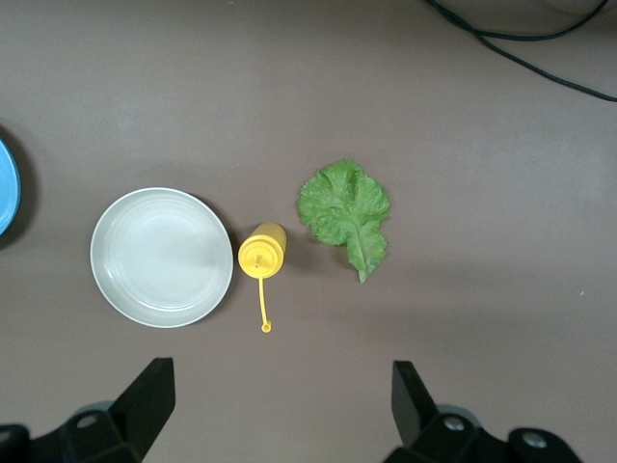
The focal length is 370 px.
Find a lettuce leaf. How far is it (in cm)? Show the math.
Position in the image: (343, 206)
Opposite edges: (313, 176), (386, 248)
Size in pixels = √((386 − 313)² + (248 − 176)²) = 103 px
Physical size ≈ 14.3 cm
Depth = focal length × physical size / size in pixels = 370 × 14.3 / 103 = 51.4 cm
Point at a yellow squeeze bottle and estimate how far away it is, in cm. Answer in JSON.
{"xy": [262, 251], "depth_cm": 38.2}
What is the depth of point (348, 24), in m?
0.49
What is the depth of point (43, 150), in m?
0.52
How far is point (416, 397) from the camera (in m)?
0.12
